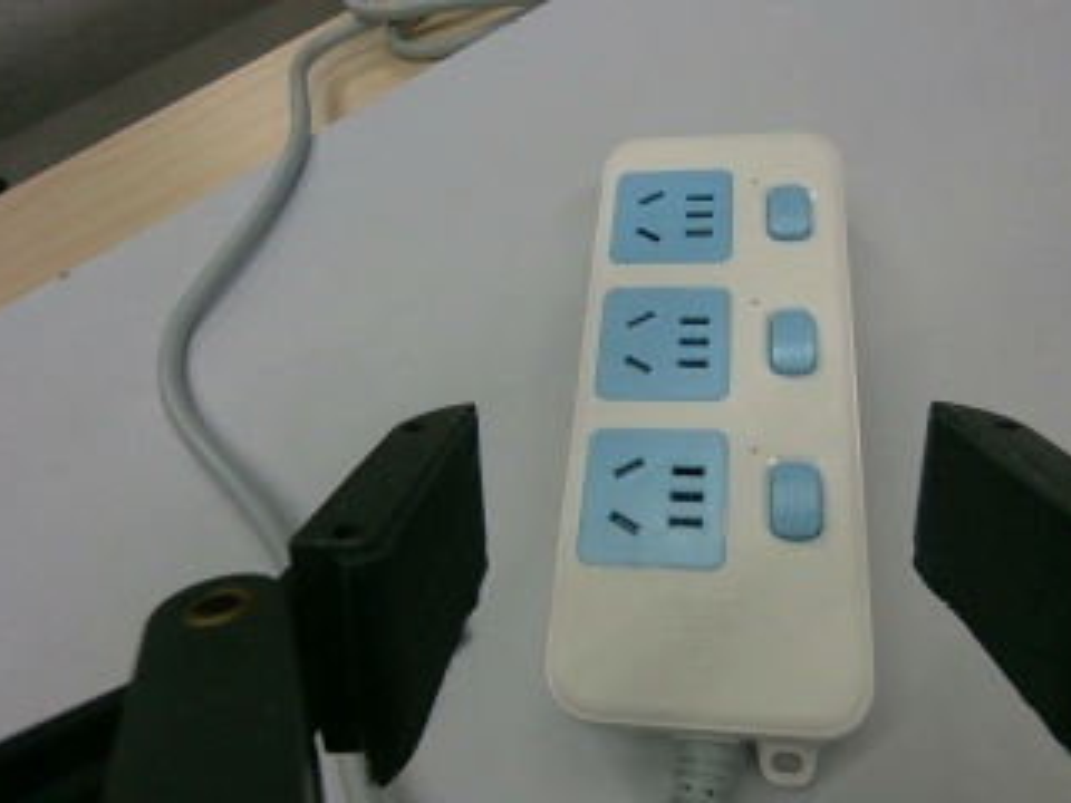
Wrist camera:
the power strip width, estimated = 2.7 inches.
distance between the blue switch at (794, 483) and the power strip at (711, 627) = 1.5 inches.
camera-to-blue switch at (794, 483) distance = 6.6 inches.
